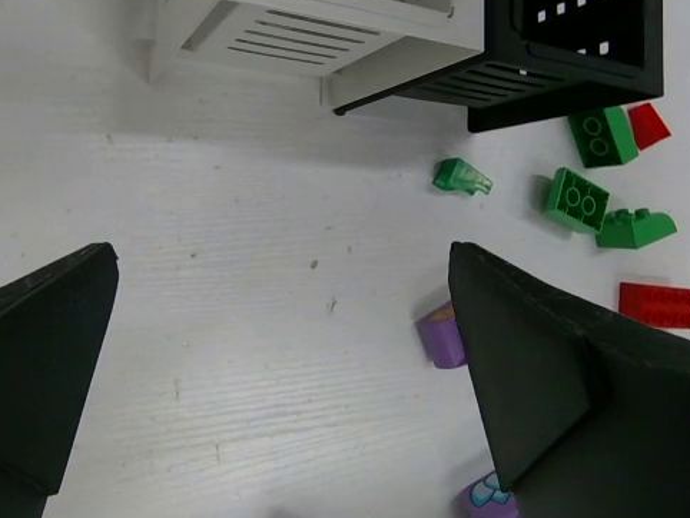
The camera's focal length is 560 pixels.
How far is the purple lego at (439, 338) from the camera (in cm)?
33.6
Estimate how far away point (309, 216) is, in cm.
32.5
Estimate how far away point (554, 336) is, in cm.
8.8
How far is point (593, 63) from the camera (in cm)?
23.8
